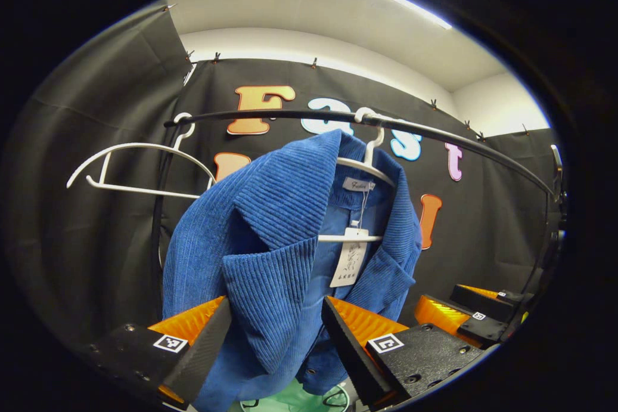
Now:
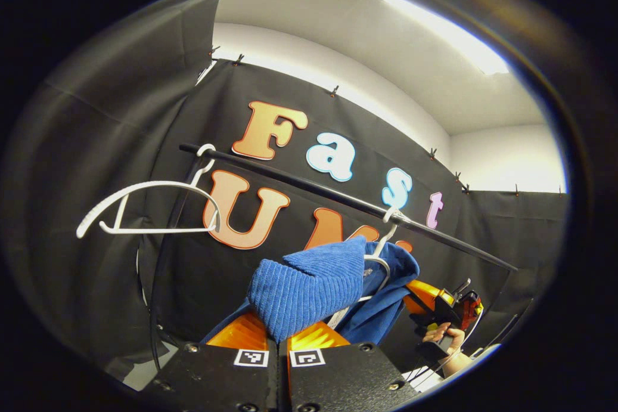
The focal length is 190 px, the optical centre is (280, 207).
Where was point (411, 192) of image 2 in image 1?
[422, 142]
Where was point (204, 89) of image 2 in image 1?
[192, 88]
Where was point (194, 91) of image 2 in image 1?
[183, 92]
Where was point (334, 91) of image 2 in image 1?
[314, 63]
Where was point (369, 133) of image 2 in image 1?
[360, 92]
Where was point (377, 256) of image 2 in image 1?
[369, 165]
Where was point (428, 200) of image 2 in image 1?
[443, 148]
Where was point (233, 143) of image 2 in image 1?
[227, 126]
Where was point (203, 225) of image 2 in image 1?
hidden
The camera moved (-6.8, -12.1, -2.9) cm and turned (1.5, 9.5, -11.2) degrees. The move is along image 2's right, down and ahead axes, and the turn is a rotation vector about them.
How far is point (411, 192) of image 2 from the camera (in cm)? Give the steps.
Match in image 1: (422, 142)
Lens distortion: too large to triangulate
Depth by eye ≈ 86.2 cm
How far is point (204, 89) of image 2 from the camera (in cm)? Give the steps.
Match in image 1: (192, 88)
Lens distortion: too large to triangulate
Depth by eye ≈ 73.3 cm
